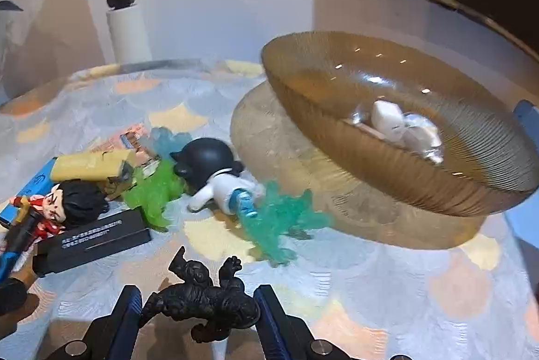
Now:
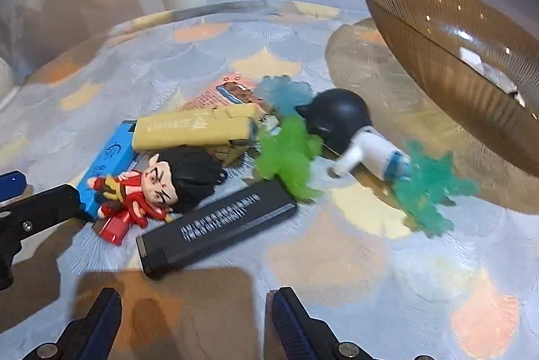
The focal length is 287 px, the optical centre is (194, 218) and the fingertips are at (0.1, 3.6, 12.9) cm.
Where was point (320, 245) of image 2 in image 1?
[159, 265]
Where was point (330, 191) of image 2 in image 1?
[184, 222]
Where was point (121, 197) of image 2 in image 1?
[31, 213]
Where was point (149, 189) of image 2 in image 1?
[46, 208]
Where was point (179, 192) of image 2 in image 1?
[67, 214]
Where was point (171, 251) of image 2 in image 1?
[51, 256]
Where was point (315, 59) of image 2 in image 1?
[224, 113]
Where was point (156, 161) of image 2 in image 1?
[56, 189]
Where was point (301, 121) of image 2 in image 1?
[173, 164]
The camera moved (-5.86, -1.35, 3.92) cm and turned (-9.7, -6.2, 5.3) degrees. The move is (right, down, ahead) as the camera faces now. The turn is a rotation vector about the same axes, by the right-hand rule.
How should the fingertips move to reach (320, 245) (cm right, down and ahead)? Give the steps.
In image 1: (159, 265)
Lens distortion: too large to triangulate
Depth ≈ 12.6 cm
Right of the camera ≈ 6.0 cm
Down from the camera ≈ 1.3 cm
Offset = (right, down, depth) - fingertips = (6.0, 1.3, 12.6) - (0.1, 3.6, 12.9) = (5.9, -2.3, -0.3) cm
Would the fingertips close on that exact spot? no
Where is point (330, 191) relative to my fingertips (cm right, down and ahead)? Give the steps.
In image 1: (184, 222)
Lens distortion: too large to triangulate
Depth ≈ 13.8 cm
Right of the camera ≈ 7.1 cm
Down from the camera ≈ -1.4 cm
Offset = (right, down, depth) - fingertips = (7.1, -1.4, 13.8) - (0.1, 3.6, 12.9) = (7.0, -5.0, 0.9) cm
Would the fingertips close on that exact spot? no
